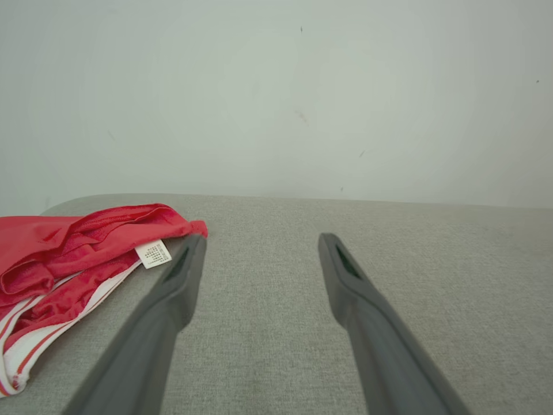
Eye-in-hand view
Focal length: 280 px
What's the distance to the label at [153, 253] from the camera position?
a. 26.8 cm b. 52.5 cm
a
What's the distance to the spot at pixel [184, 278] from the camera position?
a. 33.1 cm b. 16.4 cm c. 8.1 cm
c
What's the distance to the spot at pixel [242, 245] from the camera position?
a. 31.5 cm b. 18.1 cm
a
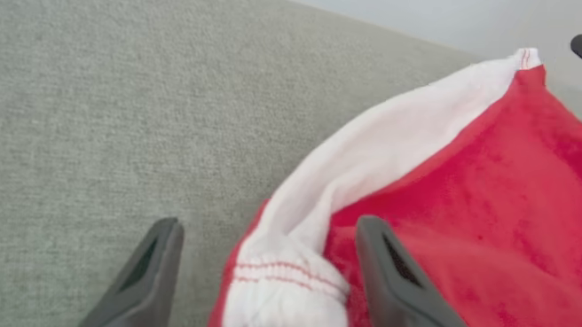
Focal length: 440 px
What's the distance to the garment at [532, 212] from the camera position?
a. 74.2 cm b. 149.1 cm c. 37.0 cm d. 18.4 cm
d
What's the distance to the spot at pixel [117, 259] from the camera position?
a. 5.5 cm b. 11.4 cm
b
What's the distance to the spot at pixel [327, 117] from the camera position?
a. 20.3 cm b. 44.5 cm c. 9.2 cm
a
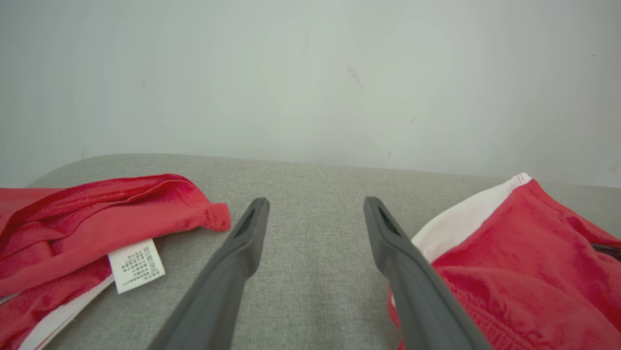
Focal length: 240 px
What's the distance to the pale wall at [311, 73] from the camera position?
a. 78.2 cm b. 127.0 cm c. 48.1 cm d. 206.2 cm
c
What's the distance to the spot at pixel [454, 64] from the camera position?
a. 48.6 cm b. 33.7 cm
a
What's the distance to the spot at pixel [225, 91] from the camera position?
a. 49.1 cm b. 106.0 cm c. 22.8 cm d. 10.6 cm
a
